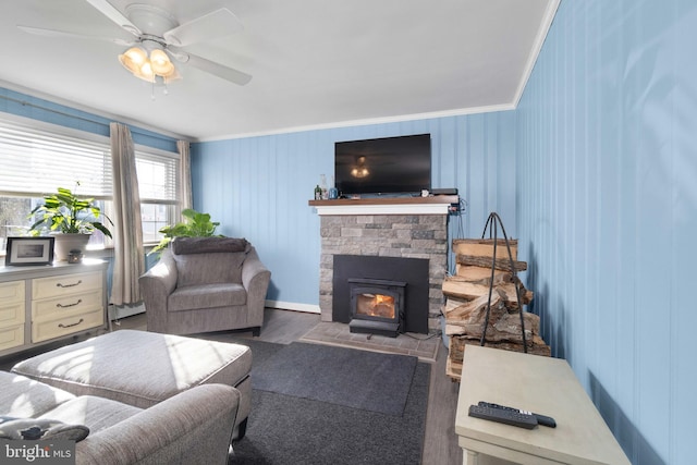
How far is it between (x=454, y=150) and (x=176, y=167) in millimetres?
3745

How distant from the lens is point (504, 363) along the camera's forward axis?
3.81ft

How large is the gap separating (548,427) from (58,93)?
4.30 m

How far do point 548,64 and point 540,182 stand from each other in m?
0.69

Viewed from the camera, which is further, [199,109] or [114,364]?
[199,109]

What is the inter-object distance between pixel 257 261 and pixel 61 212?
191 cm

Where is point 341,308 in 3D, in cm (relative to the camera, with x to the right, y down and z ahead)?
(-8, 87, 360)

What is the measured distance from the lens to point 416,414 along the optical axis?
6.07ft

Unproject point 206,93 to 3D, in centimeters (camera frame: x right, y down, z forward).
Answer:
(-132, -129, 293)

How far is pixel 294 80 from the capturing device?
267cm

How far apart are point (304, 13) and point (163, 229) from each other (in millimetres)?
3113

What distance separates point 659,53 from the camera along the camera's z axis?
2.53 ft

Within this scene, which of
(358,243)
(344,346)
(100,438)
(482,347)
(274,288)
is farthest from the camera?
(274,288)

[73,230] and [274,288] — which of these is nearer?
[73,230]

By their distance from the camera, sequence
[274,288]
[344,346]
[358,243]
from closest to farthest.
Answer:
[344,346], [358,243], [274,288]

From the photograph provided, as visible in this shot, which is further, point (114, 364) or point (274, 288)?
point (274, 288)

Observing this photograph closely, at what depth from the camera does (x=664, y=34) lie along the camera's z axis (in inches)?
29.6

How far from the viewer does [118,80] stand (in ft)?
8.75

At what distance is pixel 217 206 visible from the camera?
4.56 m

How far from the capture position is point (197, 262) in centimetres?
345

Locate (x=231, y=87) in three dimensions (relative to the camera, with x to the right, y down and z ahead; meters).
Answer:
(-1.05, -1.30, 2.83)

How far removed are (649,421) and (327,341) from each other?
249 centimetres

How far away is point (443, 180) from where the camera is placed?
3.43m
